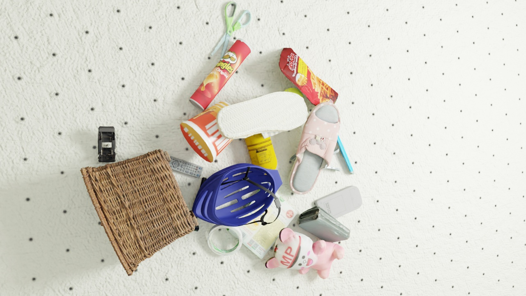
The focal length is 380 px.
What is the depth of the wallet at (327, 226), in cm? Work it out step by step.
Opposite edges: (302, 212), (347, 239)
Physical size parallel to the image plane ≈ 15.1 cm
Size in the image = sqrt((347 - 302)^2 + (239 - 212)^2) = 52 px
Depth = focal length * physical size / size in the image = 380 * 15.1 / 52 = 110.3 cm
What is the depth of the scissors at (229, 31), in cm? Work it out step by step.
Opposite edges: (236, 5), (220, 58)
Physical size parallel to the image plane ≈ 15.1 cm
Size in the image = sqrt((236 - 220)^2 + (58 - 5)^2) = 55 px
Depth = focal length * physical size / size in the image = 380 * 15.1 / 55 = 104.3 cm
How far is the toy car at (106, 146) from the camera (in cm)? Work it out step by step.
Opposite edges: (106, 126), (106, 162)
Physical size parallel to the image plane ≈ 8.6 cm
Size in the image = 162 - 126 = 36 px
Depth = focal length * physical size / size in the image = 380 * 8.6 / 36 = 90.8 cm
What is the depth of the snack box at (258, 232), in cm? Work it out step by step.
Opposite edges: (287, 202), (246, 247)
Physical size parallel to the image plane ≈ 17.1 cm
Size in the image = sqrt((287 - 246)^2 + (247 - 202)^2) = 61 px
Depth = focal length * physical size / size in the image = 380 * 17.1 / 61 = 106.5 cm
